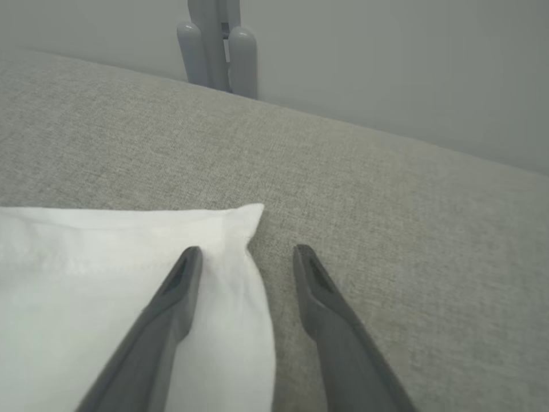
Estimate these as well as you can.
Need depth of the surface at (65, 143) from the camera. Give it in millimetres. Roughly is fine. Return JSON.

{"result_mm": 141}

camera to the surface at (67, 114) distance pls
Give it in millimetres. Roughly is fine. Return JSON.

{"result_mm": 157}

Distance of the surface at (176, 103) from the lens, in millimetres? Roughly is fine. Return JSON.

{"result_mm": 168}

checking depth order, the surface at (296, 142) or the surface at (474, 304) nearer the camera? Return JSON.

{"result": "surface at (474, 304)"}

What's the depth of the surface at (182, 157) in this frame, in millimetres? Roughly is fine. Return JSON.

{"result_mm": 135}

From this vantage point, how far off is the surface at (212, 158), in millimetres? Roughly is fine. Return JSON.

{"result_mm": 138}

